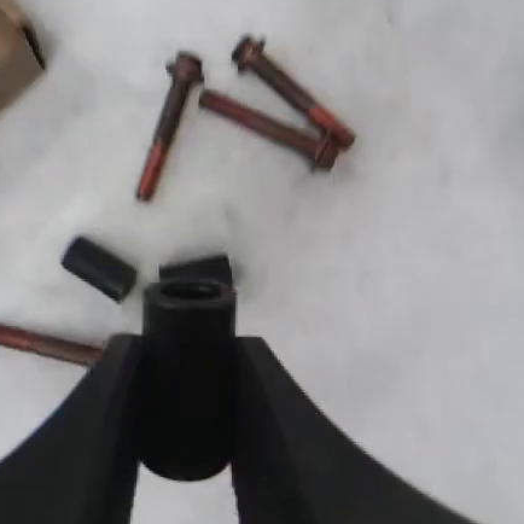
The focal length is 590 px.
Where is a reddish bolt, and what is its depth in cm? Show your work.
Pixel: (322, 152)
Edges: (206, 90), (334, 158)
Size in pixels = √((334 - 206)² + (158 - 90)²) = 145 px
True size ≈ 7.3 cm
Depth = focal length · true size / size in pixels = 590 · 7.3 / 145 = 29.7 cm
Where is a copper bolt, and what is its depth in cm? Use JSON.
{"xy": [1, 335], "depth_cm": 28.7}
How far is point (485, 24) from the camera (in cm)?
31.6
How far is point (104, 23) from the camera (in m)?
0.320
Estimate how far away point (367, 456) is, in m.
0.076
